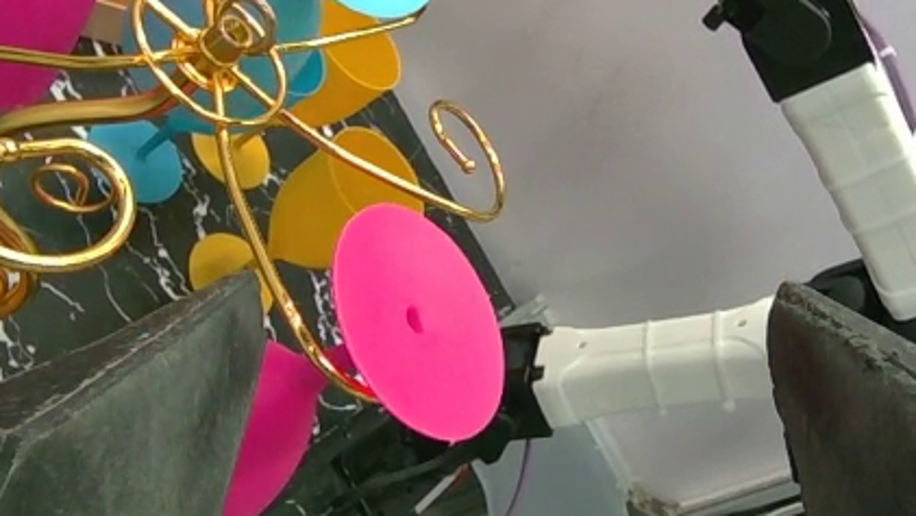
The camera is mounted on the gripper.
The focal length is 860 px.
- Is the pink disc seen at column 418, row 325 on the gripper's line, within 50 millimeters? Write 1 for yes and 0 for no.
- 0
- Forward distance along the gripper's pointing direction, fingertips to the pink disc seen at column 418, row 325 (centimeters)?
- Roughly 5.5 centimeters ahead of the tips.
